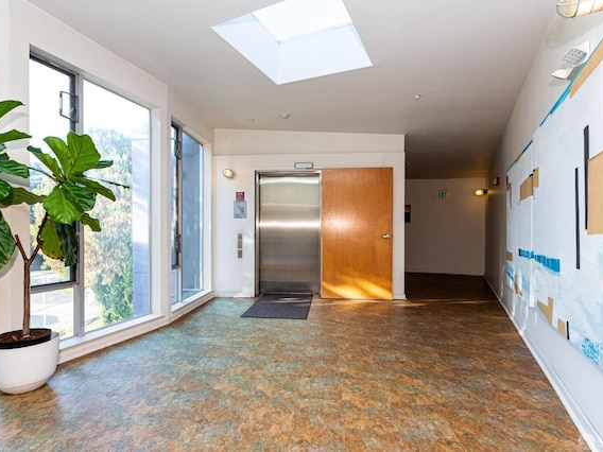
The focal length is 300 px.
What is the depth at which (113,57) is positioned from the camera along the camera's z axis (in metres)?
2.84

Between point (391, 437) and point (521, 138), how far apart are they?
3.17m

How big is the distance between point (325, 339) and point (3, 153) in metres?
2.84

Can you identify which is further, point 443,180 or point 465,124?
point 443,180

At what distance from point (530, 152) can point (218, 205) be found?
406 centimetres

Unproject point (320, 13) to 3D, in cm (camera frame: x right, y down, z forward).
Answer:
(17, -193, 276)

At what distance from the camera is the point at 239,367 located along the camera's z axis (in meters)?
2.43

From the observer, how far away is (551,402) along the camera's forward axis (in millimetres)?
1871

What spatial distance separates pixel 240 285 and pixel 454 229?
566 cm

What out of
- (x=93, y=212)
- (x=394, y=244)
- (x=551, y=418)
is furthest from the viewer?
(x=394, y=244)

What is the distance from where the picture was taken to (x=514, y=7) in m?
1.97

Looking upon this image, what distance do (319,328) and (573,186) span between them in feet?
8.32

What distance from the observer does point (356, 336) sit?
3079mm

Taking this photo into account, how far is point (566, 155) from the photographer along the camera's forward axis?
179 centimetres

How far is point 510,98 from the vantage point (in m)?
3.35

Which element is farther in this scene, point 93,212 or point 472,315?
point 472,315

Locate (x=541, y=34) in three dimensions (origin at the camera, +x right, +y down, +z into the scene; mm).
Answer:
(1807, -1438, 2235)

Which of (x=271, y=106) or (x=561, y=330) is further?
(x=271, y=106)

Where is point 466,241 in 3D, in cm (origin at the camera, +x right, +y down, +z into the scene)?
(414, 39, 750)

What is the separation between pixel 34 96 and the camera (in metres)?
2.43

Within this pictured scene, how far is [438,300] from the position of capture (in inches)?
181

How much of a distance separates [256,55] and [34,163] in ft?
6.67

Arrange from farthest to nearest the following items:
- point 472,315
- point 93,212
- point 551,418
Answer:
point 472,315, point 93,212, point 551,418
